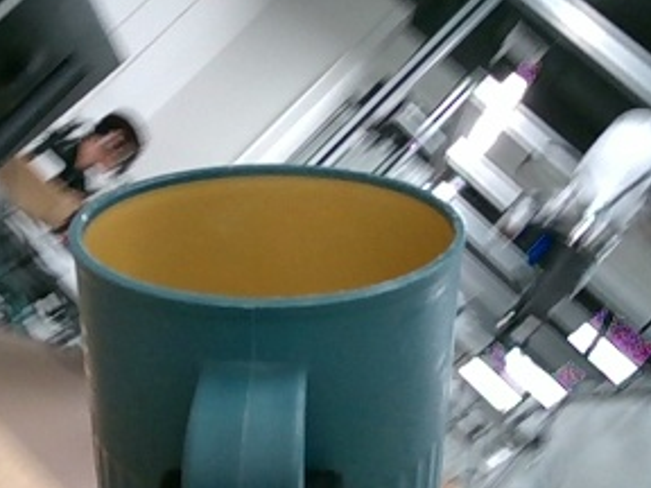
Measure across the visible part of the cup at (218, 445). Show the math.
True size ≈ 6.3 cm
Edges: (97, 460), (443, 420)
Apparent size = sqrt((443 - 97)^2 + (460 - 420)^2) = 348 px
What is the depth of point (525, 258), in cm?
104.6
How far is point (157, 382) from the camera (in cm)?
14.2
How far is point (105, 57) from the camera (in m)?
1.386
